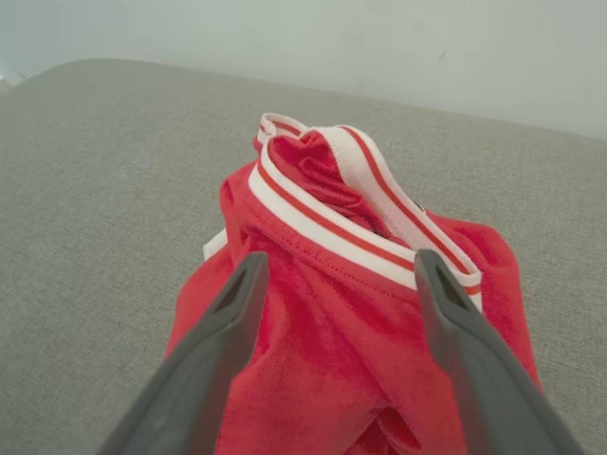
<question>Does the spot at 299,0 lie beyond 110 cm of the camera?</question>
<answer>no</answer>
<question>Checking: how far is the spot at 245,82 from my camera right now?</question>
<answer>Approximately 47.9 cm.</answer>
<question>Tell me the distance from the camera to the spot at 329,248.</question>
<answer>It's roughly 14.3 cm from the lens.</answer>
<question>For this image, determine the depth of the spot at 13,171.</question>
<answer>Somewhere near 39.2 cm.</answer>
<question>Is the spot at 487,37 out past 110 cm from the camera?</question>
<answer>no</answer>
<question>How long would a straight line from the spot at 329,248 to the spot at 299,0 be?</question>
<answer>They're about 52.0 cm apart.</answer>
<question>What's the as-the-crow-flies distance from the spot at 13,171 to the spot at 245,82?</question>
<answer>The distance is about 26.0 cm.</answer>
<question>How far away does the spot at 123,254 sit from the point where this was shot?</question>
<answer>29.0 cm, roughly.</answer>
